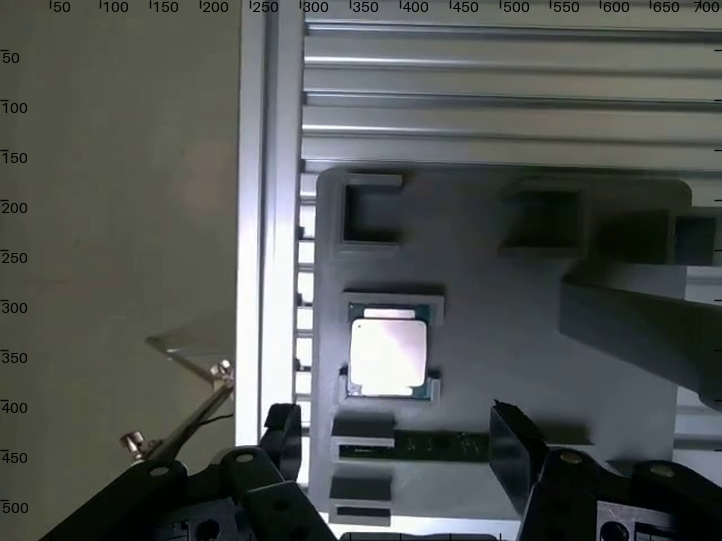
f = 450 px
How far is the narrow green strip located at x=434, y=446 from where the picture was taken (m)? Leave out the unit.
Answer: 0.251
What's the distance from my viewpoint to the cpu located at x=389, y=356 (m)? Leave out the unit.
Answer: 0.247
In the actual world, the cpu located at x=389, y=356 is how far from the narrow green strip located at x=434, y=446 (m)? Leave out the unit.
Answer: 0.058
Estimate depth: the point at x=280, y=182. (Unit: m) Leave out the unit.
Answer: 0.265
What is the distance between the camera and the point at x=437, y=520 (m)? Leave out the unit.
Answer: 0.273
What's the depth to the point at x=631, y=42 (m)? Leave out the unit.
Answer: 0.257
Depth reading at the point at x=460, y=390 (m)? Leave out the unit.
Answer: 0.263
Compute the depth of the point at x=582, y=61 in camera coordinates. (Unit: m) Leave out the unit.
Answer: 0.257
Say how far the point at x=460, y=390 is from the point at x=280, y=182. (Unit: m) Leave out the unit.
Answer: 0.164
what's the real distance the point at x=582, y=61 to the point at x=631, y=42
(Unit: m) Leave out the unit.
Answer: 0.030
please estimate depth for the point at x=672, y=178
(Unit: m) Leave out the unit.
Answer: 0.259
